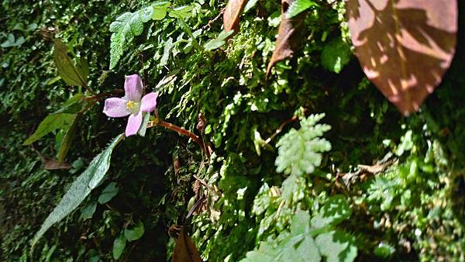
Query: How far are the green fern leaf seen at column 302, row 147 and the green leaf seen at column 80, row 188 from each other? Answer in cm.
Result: Roughly 9.7 centimeters.
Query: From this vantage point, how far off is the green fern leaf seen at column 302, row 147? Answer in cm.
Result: I'd say 20.0 centimeters.
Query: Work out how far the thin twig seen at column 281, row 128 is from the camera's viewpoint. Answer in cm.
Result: Roughly 22.1 centimeters from the viewpoint.
